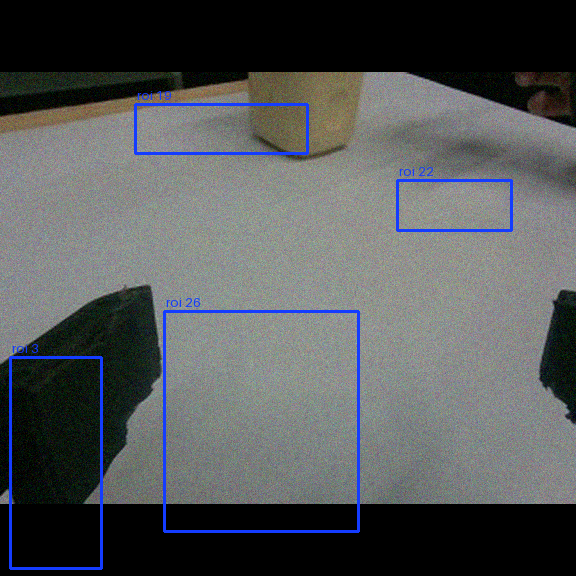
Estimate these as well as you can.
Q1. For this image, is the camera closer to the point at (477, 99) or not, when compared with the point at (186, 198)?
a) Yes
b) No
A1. b)

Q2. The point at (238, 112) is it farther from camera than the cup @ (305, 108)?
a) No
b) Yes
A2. b)

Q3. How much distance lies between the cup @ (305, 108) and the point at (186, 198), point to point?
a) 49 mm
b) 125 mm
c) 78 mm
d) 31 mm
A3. b)

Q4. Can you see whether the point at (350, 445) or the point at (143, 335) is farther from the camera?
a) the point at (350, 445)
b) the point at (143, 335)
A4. a)

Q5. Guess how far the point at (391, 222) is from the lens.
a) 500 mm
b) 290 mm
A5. b)

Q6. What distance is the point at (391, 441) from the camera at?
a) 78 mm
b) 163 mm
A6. b)

